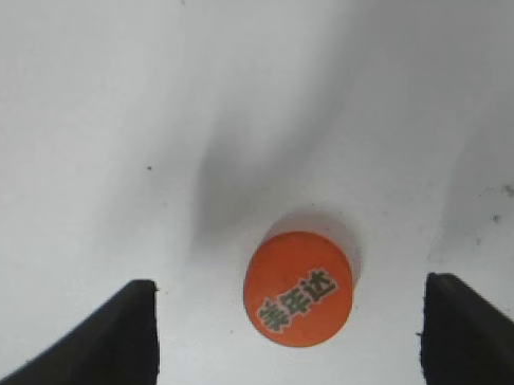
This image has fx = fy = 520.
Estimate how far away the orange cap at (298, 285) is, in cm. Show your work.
Physical size ~ 2.9 cm
Endpoints: (298, 232), (298, 346)
Size in the image = 346 - 232 = 114 px
Depth = focal length * physical size / size in the image = 520 * 2.9 / 114 = 13.2 cm
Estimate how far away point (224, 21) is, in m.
0.12
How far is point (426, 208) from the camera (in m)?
0.14
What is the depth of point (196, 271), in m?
0.14
